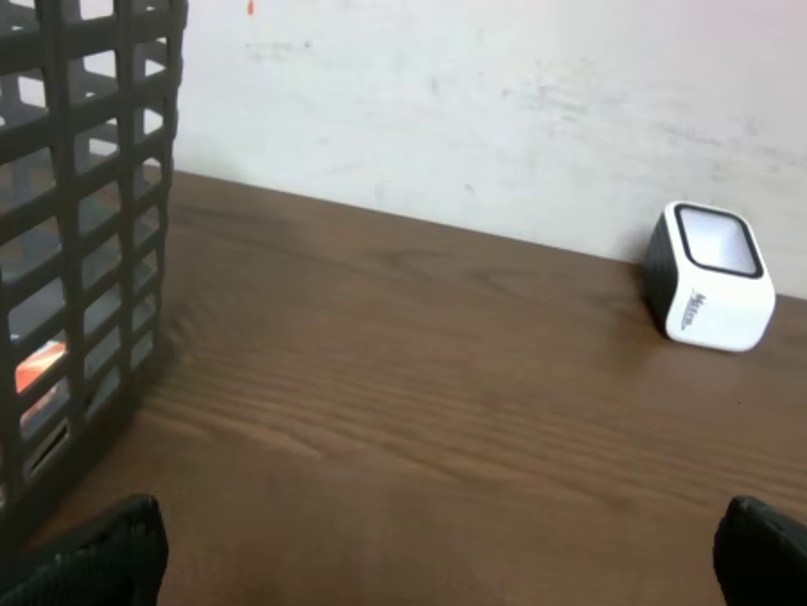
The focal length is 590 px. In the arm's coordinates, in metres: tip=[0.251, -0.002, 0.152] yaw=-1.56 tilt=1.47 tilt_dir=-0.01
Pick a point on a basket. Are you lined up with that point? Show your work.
Basket: at (20, 90)
Where the gripper would land if lowered straight down: below the picture
Error right in the picture ≈ -0.214 m
Error up in the picture ≈ 0.249 m
Picture right, in the arm's axes = (cos(yaw), sin(yaw)) = (cos(-1.56), sin(-1.56)) = (0.011, -1.000)
Picture up, in the arm's axes = (-sin(yaw), cos(yaw)) = (1.000, 0.011)
Move = error right × picture right + error up × picture up = -0.214 × (0.011, -1.000) + 0.249 × (1.000, 0.011) = (0.247, 0.217) m
New position = tip + move = (0.251, -0.002) + (0.247, 0.217) = (0.498, 0.215) m
Length of the move = √(0.247² + 0.217²) = 0.329 m
Lined up (within 0.02 m)? 0.329 ≥ 0.02, so no
